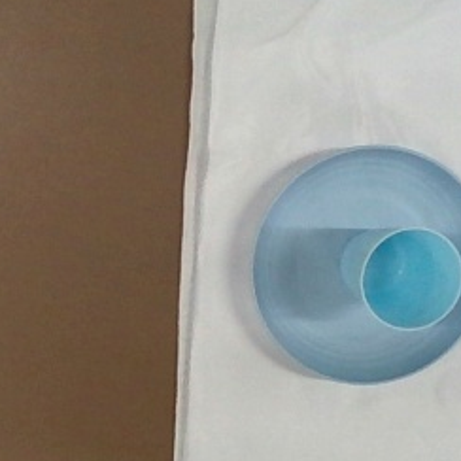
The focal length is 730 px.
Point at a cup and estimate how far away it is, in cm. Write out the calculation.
Pixel: (405, 274)
Opposite edges: (402, 229), (402, 329)
Apparent span = 329 - 229 = 100 px
Physical span: about 7.8 cm
Depth = focal length * physical span / apparent span = 730 * 7.8 / 100 = 56.9 cm
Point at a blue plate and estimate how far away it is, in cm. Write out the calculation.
Pixel: (358, 189)
Opposite edges: (286, 349), (455, 180)
Apparent span = sqrt((455 - 286)^2 + (349 - 180)^2) = 239 px
Physical span: about 19.8 cm
Depth = focal length * physical span / apparent span = 730 * 19.8 / 239 = 60.5 cm
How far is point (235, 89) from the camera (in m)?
0.597
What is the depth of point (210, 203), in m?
0.610
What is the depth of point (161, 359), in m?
0.632
